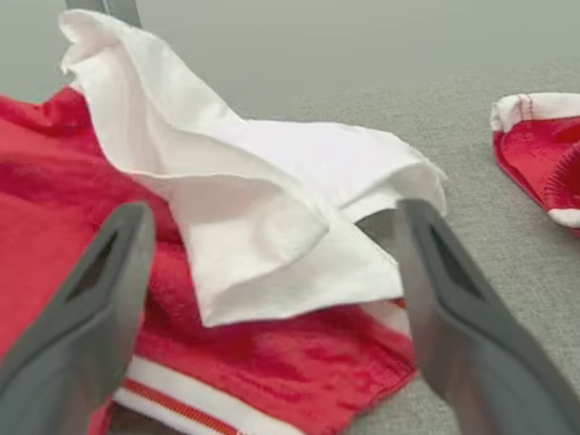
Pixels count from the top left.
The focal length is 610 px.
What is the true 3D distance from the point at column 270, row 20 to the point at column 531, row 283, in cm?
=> 49.5 cm
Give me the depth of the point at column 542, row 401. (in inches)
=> 2.9 in
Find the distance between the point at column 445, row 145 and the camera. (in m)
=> 0.322 m
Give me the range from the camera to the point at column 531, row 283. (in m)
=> 0.235 m
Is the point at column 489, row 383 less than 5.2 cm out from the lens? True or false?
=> false
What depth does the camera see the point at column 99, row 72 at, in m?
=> 0.191 m
